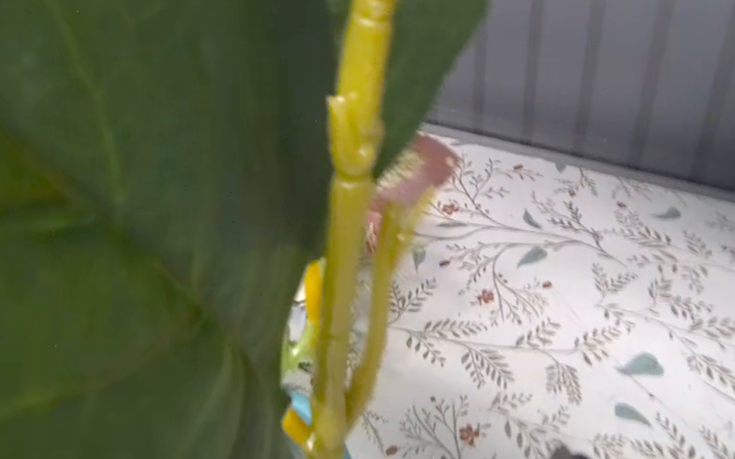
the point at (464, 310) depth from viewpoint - 48 cm
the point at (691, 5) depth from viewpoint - 50 cm
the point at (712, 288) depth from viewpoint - 47 cm
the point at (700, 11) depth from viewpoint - 50 cm
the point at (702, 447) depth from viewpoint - 39 cm
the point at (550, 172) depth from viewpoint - 59 cm
